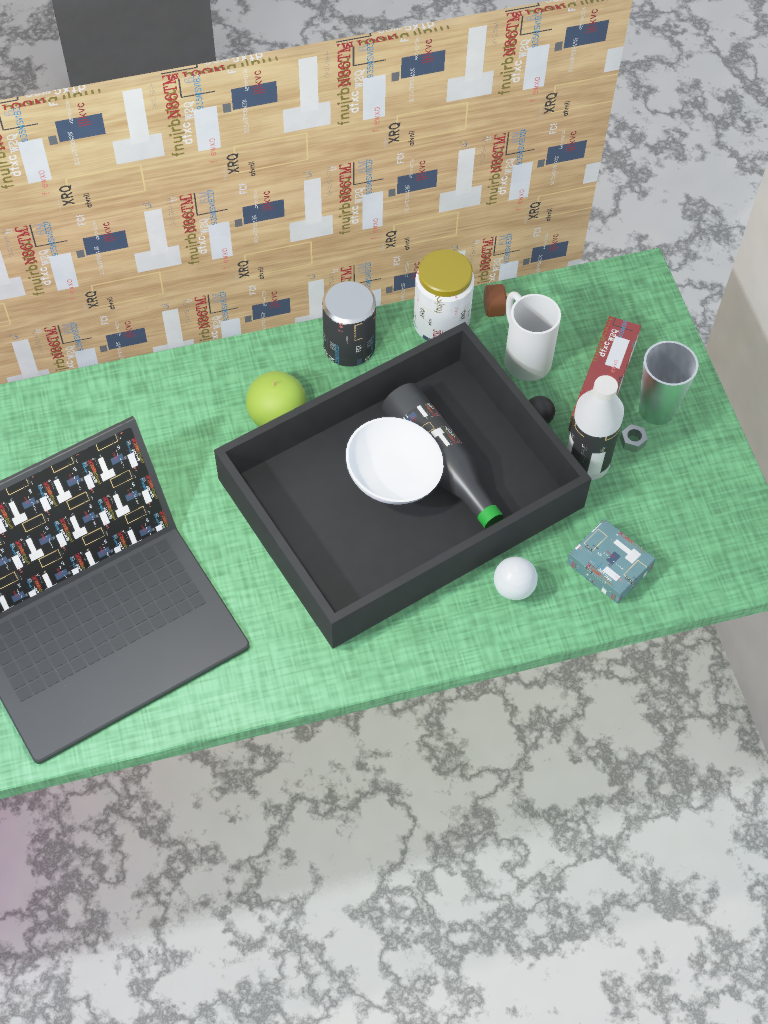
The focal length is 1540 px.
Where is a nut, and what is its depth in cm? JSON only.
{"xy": [633, 444], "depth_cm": 212.6}
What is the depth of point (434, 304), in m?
2.14
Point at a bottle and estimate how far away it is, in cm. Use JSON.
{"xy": [451, 449], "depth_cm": 206.4}
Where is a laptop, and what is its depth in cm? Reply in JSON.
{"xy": [98, 594], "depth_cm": 200.6}
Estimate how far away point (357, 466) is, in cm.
205.1
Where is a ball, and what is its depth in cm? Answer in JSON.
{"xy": [515, 578], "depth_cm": 198.0}
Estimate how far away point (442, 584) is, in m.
2.02
